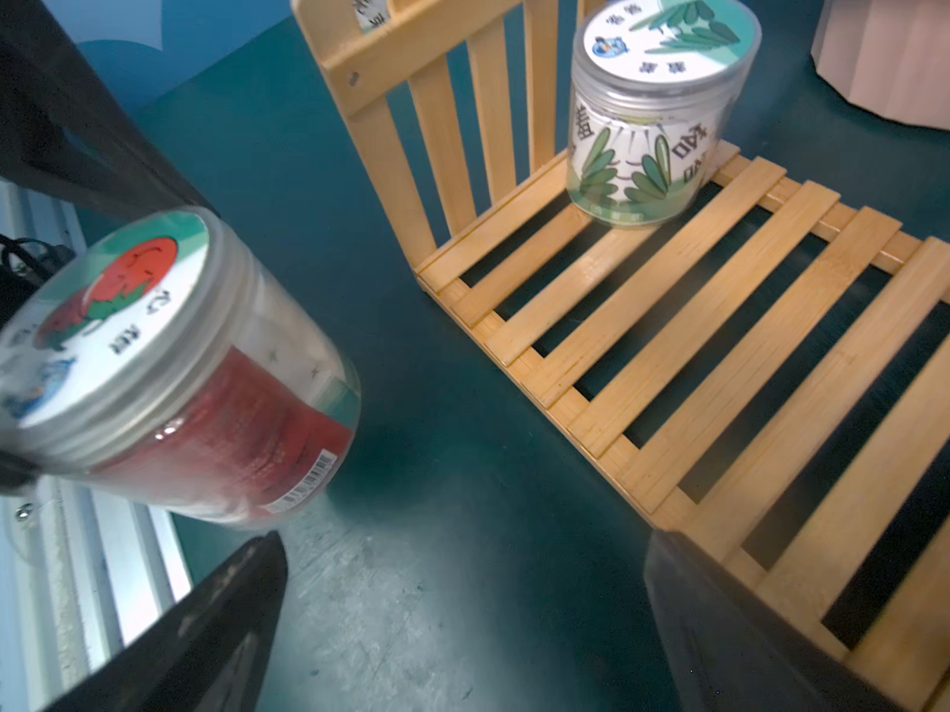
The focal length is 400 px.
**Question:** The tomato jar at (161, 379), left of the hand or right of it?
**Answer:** Left

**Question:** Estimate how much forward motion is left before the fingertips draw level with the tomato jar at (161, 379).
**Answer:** 2.9 centimeters

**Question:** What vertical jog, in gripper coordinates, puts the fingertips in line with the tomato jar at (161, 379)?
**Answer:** Up: 2.9 centimeters

